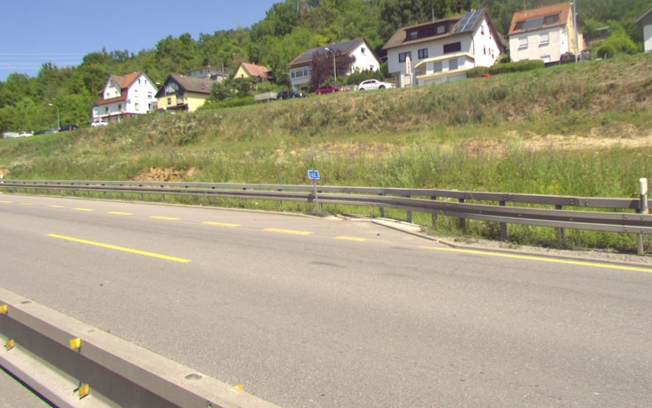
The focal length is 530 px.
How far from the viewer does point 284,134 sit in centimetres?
5188

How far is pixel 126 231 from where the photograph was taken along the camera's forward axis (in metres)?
13.5

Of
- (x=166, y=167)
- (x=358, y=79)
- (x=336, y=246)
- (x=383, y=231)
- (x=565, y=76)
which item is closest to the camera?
(x=336, y=246)

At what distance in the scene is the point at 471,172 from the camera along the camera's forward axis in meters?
18.3

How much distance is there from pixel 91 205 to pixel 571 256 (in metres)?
21.7

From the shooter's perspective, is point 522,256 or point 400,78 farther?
point 400,78

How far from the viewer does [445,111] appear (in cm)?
4353

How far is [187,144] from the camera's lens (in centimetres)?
5907

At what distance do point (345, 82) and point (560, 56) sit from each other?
27740mm

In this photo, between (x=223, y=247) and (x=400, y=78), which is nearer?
(x=223, y=247)

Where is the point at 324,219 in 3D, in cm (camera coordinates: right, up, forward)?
(-3, -46, 1633)

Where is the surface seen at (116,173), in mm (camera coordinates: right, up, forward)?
(-14638, 2150, 37357)

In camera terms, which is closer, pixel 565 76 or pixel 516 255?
pixel 516 255

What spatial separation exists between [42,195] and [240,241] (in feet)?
90.7

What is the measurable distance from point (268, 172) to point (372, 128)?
21.4 meters

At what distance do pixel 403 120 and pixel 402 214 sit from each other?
31.3m

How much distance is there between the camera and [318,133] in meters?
48.9

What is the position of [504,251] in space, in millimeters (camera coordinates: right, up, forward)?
(3072, -797, 9007)

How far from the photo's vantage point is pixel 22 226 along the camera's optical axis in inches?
599

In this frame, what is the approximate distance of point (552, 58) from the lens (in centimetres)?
5768

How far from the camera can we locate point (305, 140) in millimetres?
48542

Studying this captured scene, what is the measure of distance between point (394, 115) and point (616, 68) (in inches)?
697

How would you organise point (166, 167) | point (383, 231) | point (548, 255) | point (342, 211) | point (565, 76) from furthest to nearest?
point (565, 76)
point (166, 167)
point (342, 211)
point (383, 231)
point (548, 255)
